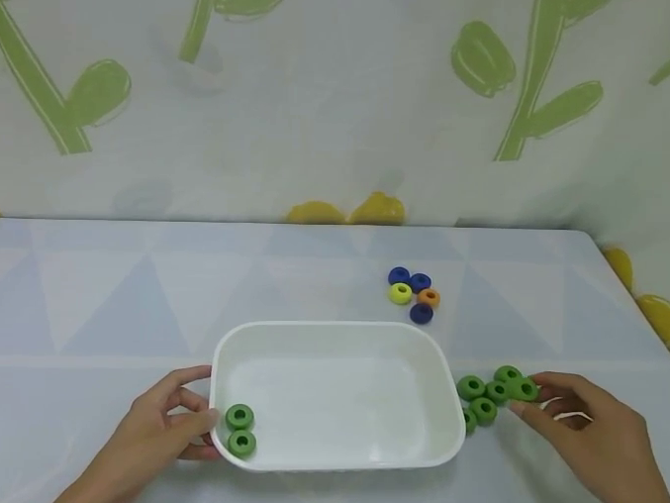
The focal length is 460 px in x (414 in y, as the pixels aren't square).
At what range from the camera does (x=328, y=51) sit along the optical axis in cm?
53.2

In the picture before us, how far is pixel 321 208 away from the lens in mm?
709

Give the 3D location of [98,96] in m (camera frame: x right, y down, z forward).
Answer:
(-0.280, -0.203, 0.522)

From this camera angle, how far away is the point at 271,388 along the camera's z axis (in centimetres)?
48.7

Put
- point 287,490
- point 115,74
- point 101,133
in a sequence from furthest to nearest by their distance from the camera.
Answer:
point 101,133
point 115,74
point 287,490

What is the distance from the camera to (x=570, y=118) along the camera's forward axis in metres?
0.656

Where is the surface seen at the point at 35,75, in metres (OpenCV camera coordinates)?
(-0.334, -0.218, 0.487)

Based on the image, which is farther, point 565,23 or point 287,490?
point 565,23

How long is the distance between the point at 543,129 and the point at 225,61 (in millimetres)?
432

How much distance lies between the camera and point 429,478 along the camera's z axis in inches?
18.86

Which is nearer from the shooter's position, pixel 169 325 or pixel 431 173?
pixel 169 325

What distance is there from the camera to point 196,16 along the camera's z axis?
0.475 metres

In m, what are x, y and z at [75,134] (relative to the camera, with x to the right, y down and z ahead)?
(-0.326, -0.163, 0.553)

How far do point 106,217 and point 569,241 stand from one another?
2.312ft

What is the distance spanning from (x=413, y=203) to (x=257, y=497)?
1.607 ft

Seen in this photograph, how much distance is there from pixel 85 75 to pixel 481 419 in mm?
609

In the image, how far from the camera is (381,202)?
2.354 ft

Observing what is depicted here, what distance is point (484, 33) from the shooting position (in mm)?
541

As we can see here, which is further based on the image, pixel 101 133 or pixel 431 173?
pixel 431 173

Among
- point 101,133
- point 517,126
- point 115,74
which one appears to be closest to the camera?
point 115,74

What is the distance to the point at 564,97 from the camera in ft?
2.070

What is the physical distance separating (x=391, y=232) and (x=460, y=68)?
270 millimetres

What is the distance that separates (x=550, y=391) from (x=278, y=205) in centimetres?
42.9
